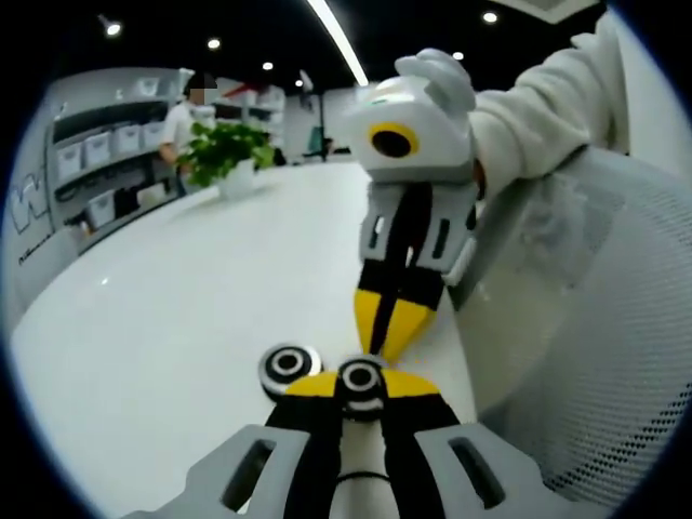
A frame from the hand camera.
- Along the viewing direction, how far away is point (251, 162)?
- ~69.1 cm.
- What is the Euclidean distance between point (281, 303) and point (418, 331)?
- ~14.0 cm.
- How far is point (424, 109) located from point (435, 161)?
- ~3.4 cm.
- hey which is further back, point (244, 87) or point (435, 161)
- Point (244, 87).
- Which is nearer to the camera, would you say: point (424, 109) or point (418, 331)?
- Point (424, 109).
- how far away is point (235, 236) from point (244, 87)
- ~412.2 cm.
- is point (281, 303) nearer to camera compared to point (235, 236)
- Yes.
